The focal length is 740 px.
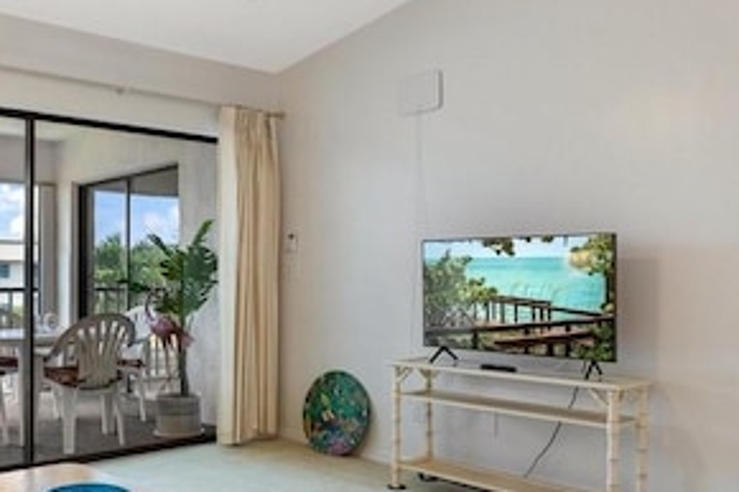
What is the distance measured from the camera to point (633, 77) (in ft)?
12.3

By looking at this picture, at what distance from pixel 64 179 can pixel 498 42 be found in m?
2.93

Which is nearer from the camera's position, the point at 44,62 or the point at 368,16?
the point at 44,62

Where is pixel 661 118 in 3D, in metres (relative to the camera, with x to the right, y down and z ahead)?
(1.25, -0.56, 3.66)

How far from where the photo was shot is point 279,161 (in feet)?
16.8

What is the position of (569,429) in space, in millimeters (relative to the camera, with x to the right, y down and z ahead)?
(931, 903, 3826)

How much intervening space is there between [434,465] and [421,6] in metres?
2.57

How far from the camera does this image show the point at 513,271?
12.3ft

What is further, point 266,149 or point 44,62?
point 266,149

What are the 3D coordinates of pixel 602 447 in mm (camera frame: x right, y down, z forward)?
(1057, 961, 3740)

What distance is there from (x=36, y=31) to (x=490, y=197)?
2642 mm

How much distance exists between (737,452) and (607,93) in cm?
168

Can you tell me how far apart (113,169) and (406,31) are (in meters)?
2.18

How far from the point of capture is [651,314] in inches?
143

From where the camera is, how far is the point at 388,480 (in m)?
4.11

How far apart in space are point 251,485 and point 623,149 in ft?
8.18

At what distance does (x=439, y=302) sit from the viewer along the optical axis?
4.02 m

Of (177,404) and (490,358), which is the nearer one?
(490,358)

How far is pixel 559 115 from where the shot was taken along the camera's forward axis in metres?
3.94

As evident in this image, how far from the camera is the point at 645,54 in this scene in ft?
12.2

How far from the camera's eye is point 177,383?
5027mm
